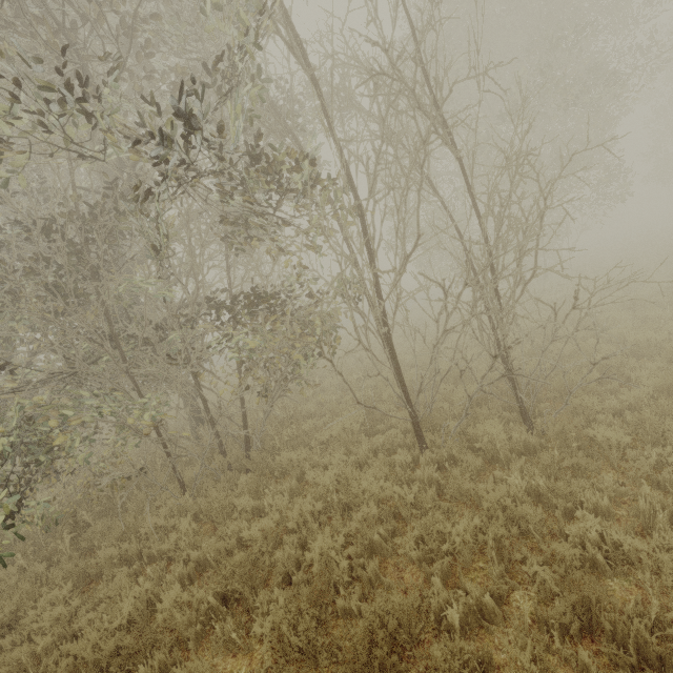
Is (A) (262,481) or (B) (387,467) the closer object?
(B) (387,467)

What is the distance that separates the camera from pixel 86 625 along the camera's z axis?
4.48 m

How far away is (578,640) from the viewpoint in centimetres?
298

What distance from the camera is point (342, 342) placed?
18.4 metres

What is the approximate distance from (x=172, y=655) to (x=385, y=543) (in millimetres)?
2685

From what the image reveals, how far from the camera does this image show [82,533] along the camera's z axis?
652 centimetres

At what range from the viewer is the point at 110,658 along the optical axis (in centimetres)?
371

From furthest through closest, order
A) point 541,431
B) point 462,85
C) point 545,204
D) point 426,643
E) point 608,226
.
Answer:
point 608,226 > point 462,85 > point 541,431 > point 545,204 > point 426,643

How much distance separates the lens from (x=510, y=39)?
608 inches

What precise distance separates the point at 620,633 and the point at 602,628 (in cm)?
40

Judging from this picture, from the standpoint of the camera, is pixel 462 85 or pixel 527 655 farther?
pixel 462 85

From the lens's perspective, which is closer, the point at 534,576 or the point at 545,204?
the point at 534,576

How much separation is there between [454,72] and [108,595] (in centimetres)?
2137

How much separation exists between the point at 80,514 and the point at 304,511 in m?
5.09

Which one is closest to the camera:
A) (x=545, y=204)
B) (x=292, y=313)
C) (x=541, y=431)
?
(x=545, y=204)

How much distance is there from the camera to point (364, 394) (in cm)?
1009

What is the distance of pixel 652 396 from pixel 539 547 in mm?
4172

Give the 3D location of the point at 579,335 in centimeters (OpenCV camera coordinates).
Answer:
(663, -1, 916)

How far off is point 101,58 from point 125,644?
6.17 metres

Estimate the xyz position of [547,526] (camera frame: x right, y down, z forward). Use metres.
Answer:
(2.52, 2.27, 4.02)

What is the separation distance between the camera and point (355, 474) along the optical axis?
541 centimetres

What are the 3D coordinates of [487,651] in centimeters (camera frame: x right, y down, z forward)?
(127, 265, 283)

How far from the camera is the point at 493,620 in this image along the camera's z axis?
10.9ft
